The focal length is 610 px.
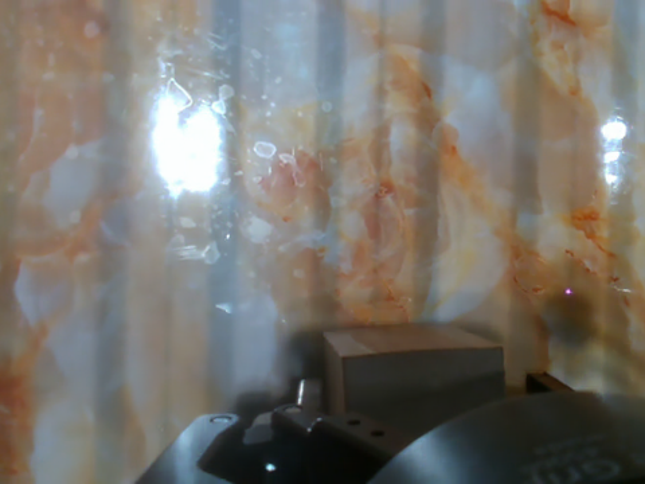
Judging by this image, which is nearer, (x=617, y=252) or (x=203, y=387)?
(x=203, y=387)

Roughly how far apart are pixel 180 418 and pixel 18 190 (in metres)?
0.12

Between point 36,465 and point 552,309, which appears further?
point 552,309

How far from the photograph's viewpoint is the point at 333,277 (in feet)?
0.88

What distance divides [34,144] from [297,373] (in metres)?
0.15

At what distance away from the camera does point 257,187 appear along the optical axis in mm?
264

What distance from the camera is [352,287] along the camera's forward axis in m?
0.27

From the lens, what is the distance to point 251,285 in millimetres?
264

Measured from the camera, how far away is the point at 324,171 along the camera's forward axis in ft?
0.88

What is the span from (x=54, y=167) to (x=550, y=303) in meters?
0.23

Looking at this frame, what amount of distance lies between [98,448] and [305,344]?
0.10 metres

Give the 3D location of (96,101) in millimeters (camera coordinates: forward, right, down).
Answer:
(256, -95, -59)

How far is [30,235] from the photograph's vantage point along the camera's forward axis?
0.832ft

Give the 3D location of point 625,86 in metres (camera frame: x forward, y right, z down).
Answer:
(0.282, 0.140, -0.072)

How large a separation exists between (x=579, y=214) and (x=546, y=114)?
0.158 ft

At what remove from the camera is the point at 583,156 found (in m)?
0.28

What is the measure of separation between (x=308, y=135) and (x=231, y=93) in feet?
0.12

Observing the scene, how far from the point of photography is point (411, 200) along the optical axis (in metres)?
0.27

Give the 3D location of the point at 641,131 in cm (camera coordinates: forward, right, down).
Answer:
(28.3, 14.8, -5.1)

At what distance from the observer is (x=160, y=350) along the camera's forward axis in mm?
260
